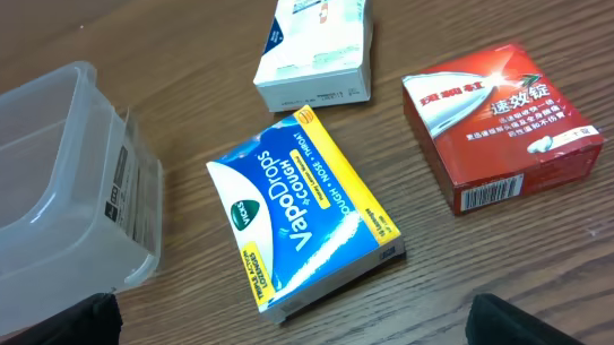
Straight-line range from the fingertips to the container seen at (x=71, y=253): 16.4 cm.
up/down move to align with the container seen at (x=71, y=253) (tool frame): Down 5.1 cm.
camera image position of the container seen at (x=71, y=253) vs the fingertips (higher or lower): Higher.
